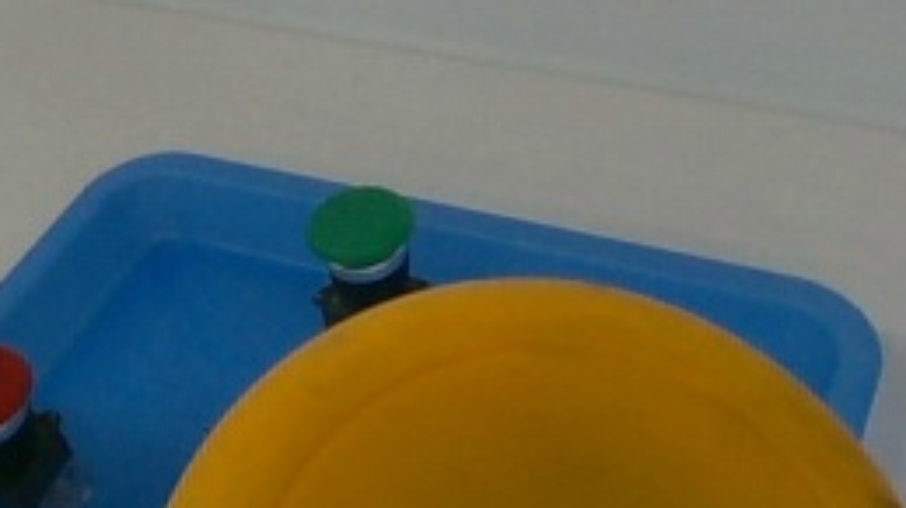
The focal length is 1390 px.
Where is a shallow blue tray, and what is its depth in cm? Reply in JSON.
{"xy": [159, 296], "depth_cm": 58.9}
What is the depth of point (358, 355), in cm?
6.9
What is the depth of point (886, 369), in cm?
49.3
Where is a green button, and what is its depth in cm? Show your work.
Pixel: (362, 225)
Opposite edges: (309, 229), (411, 229)
Size in pixels = 411 - 309 = 102 px
Actual size ~ 3.6 cm
Depth = focal length * actual size / size in pixels = 1390 * 3.6 / 102 = 49.1 cm
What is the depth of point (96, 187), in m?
0.602
